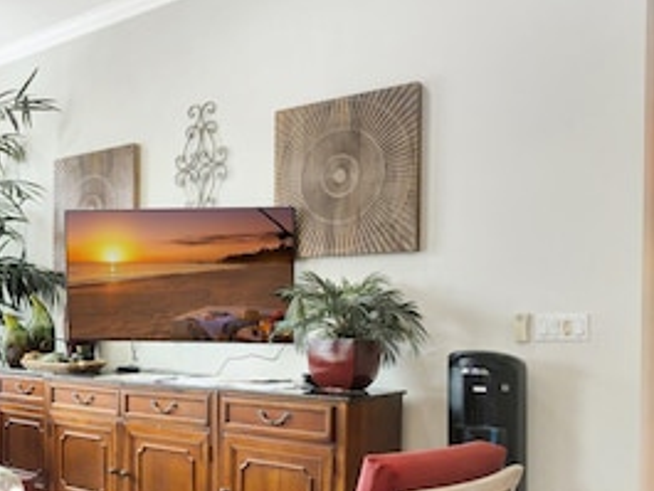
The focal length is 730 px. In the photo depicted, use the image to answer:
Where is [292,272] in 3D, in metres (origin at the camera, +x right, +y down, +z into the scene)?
(-0.21, 0.16, 3.95)

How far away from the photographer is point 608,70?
3.37 m

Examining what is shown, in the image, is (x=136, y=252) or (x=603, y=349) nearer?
(x=603, y=349)

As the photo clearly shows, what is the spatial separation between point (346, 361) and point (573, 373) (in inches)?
37.5

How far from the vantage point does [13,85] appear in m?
5.49

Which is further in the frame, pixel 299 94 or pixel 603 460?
pixel 299 94

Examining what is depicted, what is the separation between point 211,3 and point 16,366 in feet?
8.45

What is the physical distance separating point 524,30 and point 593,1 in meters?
0.28

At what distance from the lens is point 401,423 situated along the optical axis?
3559 mm

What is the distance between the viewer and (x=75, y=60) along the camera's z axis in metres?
5.07

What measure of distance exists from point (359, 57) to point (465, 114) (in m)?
0.66

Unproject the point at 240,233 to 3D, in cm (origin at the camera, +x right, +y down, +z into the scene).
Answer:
(-49, -6, 399)

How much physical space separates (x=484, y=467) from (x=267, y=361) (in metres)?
2.35

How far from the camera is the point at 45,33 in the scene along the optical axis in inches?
205

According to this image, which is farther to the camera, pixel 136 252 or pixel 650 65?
pixel 136 252

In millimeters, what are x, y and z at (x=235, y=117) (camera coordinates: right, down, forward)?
(-554, -730, 4274)

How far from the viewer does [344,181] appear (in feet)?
12.6

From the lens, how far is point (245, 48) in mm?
4300

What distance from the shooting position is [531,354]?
3400 millimetres

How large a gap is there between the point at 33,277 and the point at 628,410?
3653 millimetres

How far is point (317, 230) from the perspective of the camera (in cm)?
391
